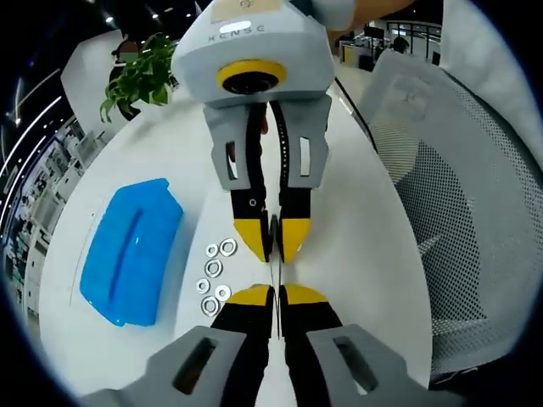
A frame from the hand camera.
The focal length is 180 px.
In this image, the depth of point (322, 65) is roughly 0.057 m.
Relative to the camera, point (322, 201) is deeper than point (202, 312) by 0.054 m.
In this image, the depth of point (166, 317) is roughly 0.128 m.
